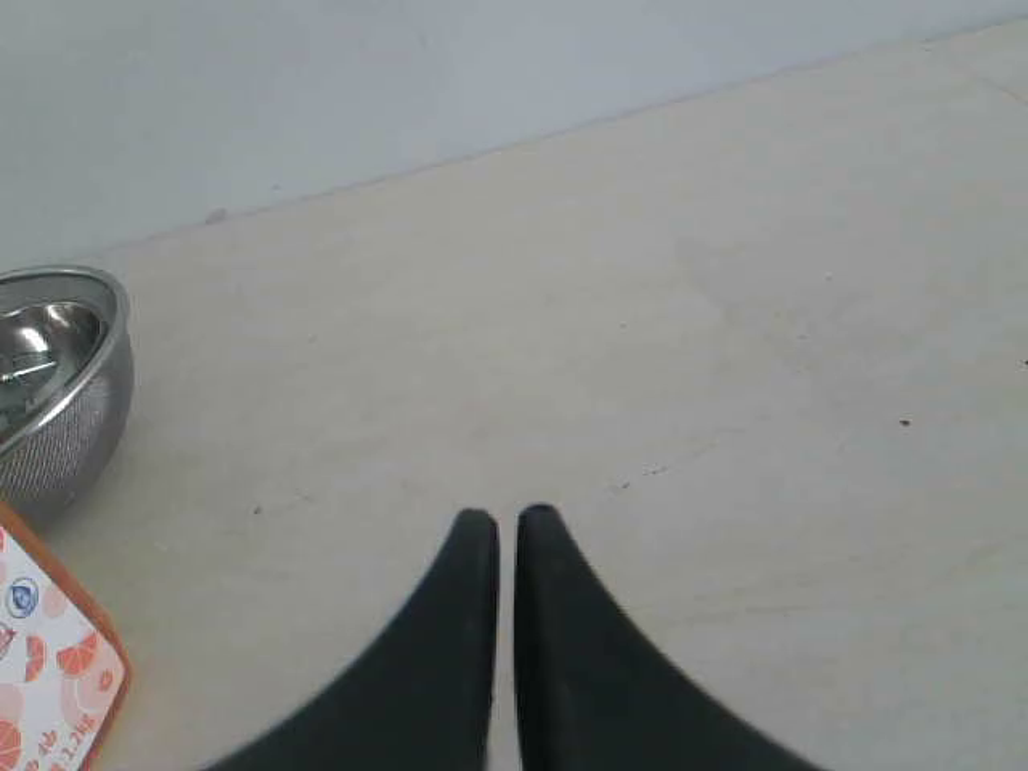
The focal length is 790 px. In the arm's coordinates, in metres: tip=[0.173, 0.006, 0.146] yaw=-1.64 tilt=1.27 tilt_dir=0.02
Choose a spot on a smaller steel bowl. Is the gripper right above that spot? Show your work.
Smaller steel bowl: at (66, 352)
Going straight down, the gripper lands: below the picture
Gap right in the picture: about -0.292 m
Gap up in the picture: about 0.282 m
Picture right, in the arm's axes = (cos(yaw), sin(yaw)) = (cos(-1.64), sin(-1.64)) = (-0.069, -0.998)
Picture up, in the arm's axes = (-sin(yaw), cos(yaw)) = (0.998, -0.069)
Move = gap right * picture right + gap up * picture up = -0.292 * (-0.069, -0.998) + 0.282 * (0.998, -0.069) = (0.302, 0.272) m
Target = tip + move = (0.173, 0.006) + (0.302, 0.272) = (0.475, 0.278) m
Length of the move = sqrt(0.302^2 + 0.272^2) = 0.406 m
Lined up (within 0.02 m)? 0.406 >= 0.02, so no
